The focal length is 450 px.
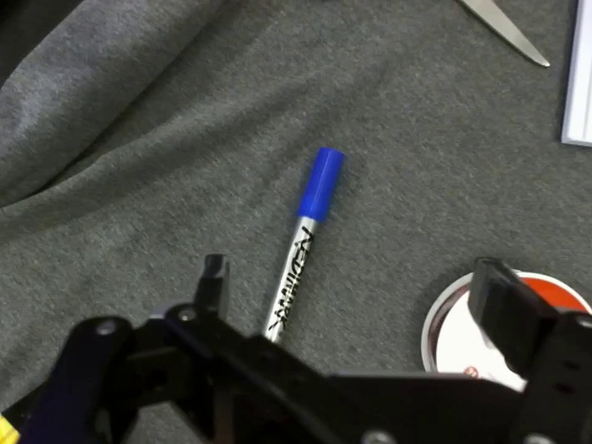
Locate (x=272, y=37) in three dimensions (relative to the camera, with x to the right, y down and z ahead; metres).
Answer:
(-0.015, -0.118, 0.289)

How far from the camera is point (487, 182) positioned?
30.1 cm

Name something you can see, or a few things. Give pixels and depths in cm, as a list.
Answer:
- ribbon spool (456,340): 27.0 cm

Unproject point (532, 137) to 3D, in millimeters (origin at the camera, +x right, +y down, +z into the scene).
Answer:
(153, -55, 304)

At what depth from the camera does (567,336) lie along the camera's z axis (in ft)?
0.354

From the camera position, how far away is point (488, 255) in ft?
0.977

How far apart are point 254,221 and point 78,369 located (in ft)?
0.654

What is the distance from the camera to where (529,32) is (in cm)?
30.4

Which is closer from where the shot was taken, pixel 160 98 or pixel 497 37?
pixel 160 98

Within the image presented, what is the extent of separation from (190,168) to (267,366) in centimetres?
21.4

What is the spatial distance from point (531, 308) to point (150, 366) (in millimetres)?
104

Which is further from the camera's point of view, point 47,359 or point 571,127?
point 571,127

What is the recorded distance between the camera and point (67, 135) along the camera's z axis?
254 millimetres

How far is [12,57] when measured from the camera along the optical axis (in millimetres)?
275

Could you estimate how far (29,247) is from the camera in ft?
0.897

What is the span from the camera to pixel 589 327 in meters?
0.116

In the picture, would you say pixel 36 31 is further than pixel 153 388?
Yes

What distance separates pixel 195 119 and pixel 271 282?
0.369ft
